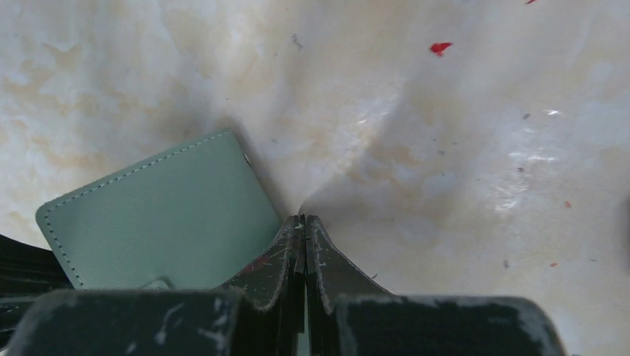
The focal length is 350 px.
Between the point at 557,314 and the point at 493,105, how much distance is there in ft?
0.26

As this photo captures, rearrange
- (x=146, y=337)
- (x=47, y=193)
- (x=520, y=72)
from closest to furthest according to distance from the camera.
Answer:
(x=146, y=337) → (x=520, y=72) → (x=47, y=193)

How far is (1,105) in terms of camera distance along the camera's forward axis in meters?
0.21

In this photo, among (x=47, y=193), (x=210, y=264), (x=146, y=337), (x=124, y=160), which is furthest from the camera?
(x=47, y=193)

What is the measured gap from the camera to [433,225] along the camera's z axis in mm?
134

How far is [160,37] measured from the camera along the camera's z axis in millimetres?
152

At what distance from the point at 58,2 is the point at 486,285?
232 mm

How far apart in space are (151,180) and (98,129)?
0.267ft

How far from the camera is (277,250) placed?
102 mm

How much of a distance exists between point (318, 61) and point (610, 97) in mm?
93

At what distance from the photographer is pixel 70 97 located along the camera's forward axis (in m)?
0.18

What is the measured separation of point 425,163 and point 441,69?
3.3 cm

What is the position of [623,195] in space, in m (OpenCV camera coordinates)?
(0.097, 0.005, 0.109)

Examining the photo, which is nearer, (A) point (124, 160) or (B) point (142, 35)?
(B) point (142, 35)

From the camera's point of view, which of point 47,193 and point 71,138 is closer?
point 71,138

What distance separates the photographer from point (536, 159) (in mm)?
115

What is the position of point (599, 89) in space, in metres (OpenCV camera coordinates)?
(0.085, -0.027, 0.103)

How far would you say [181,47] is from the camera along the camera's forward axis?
0.15 meters

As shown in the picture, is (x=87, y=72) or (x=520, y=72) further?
(x=87, y=72)

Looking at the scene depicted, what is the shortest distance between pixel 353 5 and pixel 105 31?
0.12 m

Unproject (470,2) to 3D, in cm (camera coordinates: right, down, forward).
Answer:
(4.9, -5.5, 10.8)

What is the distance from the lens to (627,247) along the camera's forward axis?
0.370ft

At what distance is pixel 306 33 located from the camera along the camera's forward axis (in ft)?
0.42
